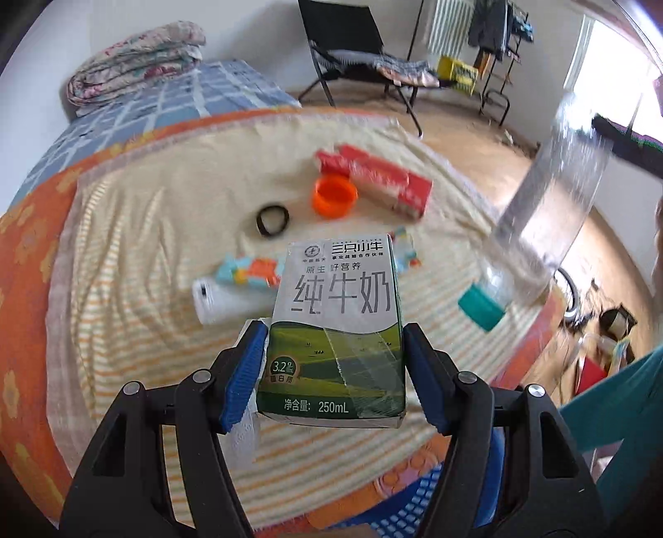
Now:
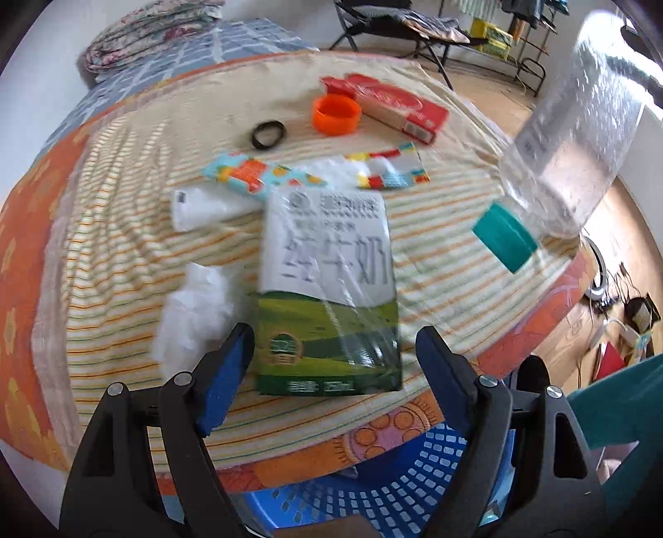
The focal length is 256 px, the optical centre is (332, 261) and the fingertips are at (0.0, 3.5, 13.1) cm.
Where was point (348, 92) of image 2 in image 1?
[343, 172]
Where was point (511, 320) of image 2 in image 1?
[493, 372]
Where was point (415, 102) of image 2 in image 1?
[403, 177]
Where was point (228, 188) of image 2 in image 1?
[246, 286]
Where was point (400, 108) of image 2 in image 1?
[391, 186]
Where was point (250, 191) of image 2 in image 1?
[269, 285]
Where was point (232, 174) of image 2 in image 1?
[247, 273]
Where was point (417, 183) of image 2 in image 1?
[411, 267]
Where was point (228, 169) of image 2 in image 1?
[242, 271]
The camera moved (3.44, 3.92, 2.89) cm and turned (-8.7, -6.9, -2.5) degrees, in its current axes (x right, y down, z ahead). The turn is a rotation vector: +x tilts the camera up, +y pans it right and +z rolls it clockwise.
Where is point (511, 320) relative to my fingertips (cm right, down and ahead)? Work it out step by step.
In image 1: (493, 372)
Lens distortion: too large to triangulate
Depth ≈ 15.8 cm
Right of the camera ≈ 13.8 cm
Down from the camera ≈ 4.6 cm
Offset = (right, down, depth) - fingertips = (13.8, 4.6, 15.8) - (0.0, 3.5, 13.1) = (13.8, 1.1, 2.7) cm
If I closed now, would that point be between the fingertips? no
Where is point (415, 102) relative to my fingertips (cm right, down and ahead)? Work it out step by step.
In image 1: (403, 177)
Lens distortion: too large to triangulate
Depth ≈ 24.6 cm
Right of the camera ≈ 9.7 cm
Down from the camera ≈ -18.6 cm
Offset = (right, down, depth) - fingertips = (9.7, -18.6, 24.6) - (0.0, 3.5, 13.1) = (9.7, -22.1, 11.5) cm
If I closed now, would that point be between the fingertips? no
